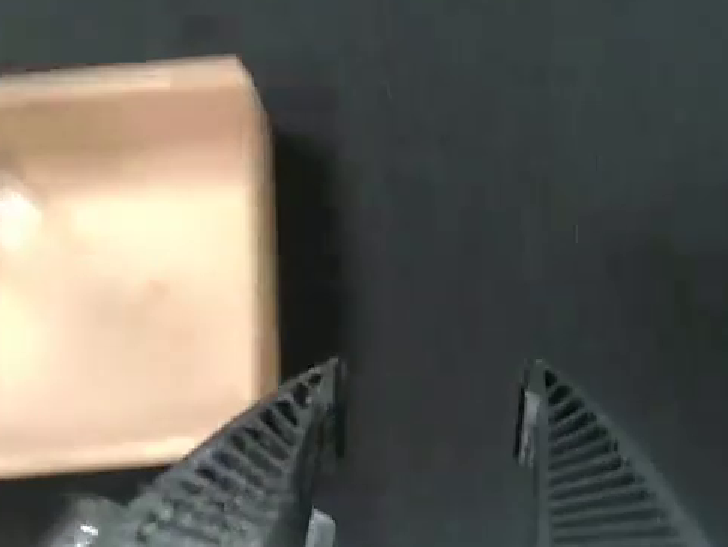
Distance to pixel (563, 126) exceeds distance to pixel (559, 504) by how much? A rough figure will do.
20 centimeters.
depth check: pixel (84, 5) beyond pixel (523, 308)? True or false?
True.
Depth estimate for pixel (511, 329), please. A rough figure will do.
27 centimeters.
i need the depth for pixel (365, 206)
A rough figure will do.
29 centimeters.
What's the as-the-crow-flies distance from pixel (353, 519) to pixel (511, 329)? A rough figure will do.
10 centimeters.
